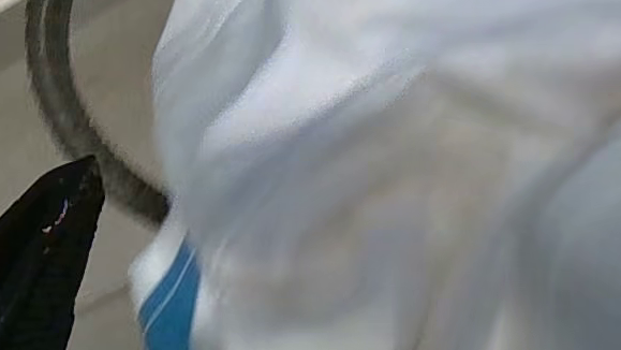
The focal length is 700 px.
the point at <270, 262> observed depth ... 5.9 in
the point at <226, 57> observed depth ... 7.7 in
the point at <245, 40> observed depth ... 7.6 in
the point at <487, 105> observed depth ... 5.6 in
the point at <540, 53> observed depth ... 5.6 in
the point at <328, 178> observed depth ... 5.9 in
